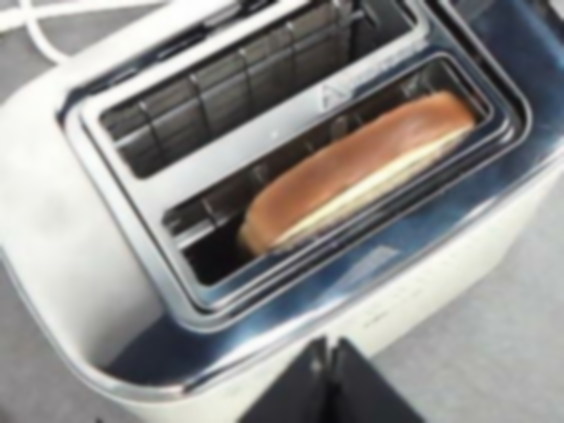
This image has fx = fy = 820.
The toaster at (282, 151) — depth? About 13.7 in
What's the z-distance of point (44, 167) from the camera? About 13.1 in
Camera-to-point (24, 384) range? About 19.1 in
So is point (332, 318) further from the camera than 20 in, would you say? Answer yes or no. No
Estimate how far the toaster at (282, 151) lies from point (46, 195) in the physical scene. About 3.8 in
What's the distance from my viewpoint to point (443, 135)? About 12.1 in
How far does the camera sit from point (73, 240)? About 12.7 in
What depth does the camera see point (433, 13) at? About 14.4 in
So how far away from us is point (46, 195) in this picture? About 13.0 in
